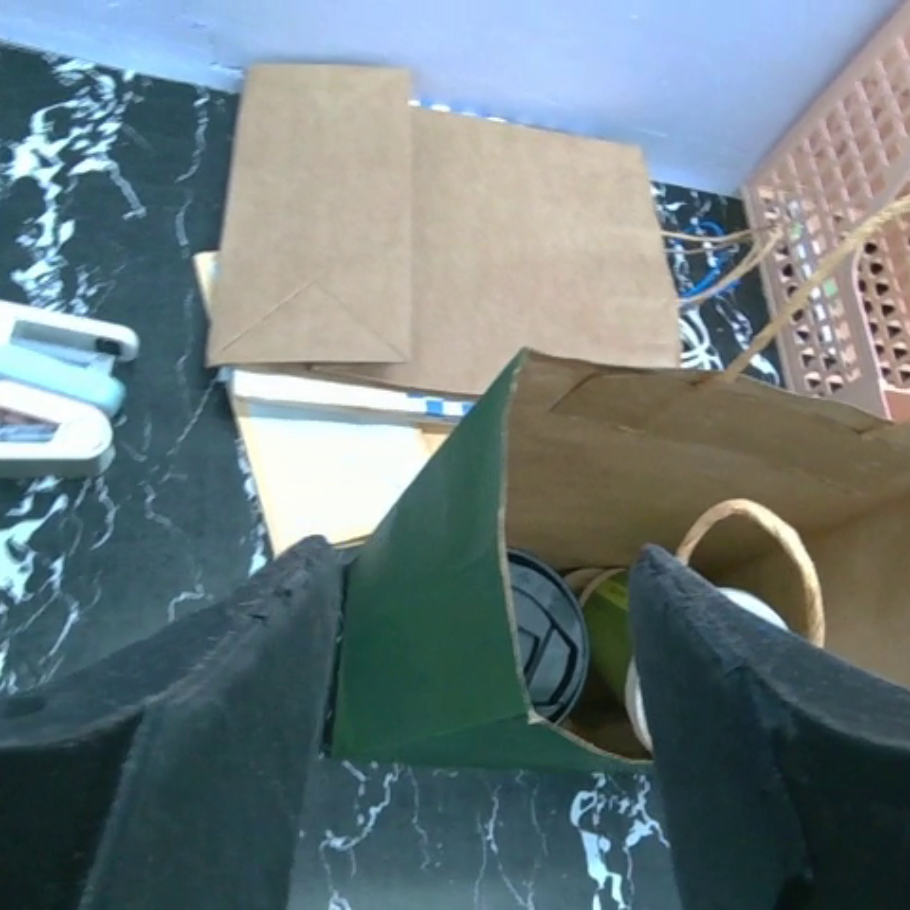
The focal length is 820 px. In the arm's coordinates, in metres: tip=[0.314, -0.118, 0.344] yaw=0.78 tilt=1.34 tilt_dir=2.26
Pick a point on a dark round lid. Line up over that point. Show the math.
Dark round lid: at (556, 655)
Where the gripper would land: (253, 748)
Error right in the picture ≈ 0.107 m
Error up in the picture ≈ 0.028 m
Picture right, in the arm's axes = (cos(yaw), sin(yaw)) = (cos(0.78), sin(0.78)) = (0.711, 0.703)
Picture up, in the arm's axes = (-sin(yaw), cos(yaw)) = (-0.703, 0.711)
Move = error right × picture right + error up × picture up = 0.107 × (0.711, 0.703) + 0.028 × (-0.703, 0.711) = (0.056, 0.095) m
New position = tip + move = (0.314, -0.118) + (0.056, 0.095) = (0.370, -0.023) m
Length of the move = √(0.056² + 0.095²) = 0.110 m
Lined up before moving (within 0.02 m)? 0.110 ≥ 0.02, so no
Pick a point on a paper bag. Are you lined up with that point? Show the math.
Paper bag: at (594, 454)
Where the gripper would land: (253, 748)
Error right in the picture ≈ 0.098 m
Error up in the picture ≈ 0.097 m
Picture right, in the arm's axes = (cos(yaw), sin(yaw)) = (cos(0.78), sin(0.78)) = (0.711, 0.703)
Picture up, in the arm's axes = (-sin(yaw), cos(yaw)) = (-0.703, 0.711)
Move = error right × picture right + error up × picture up = 0.098 × (0.711, 0.703) + 0.097 × (-0.703, 0.711) = (0.001, 0.138) m
New position = tip + move = (0.314, -0.118) + (0.001, 0.138) = (0.315, 0.020) m
Length of the move = √(0.001² + 0.138²) = 0.138 m
Lined up (within 0.02 m)? 0.138 ≥ 0.02, so no
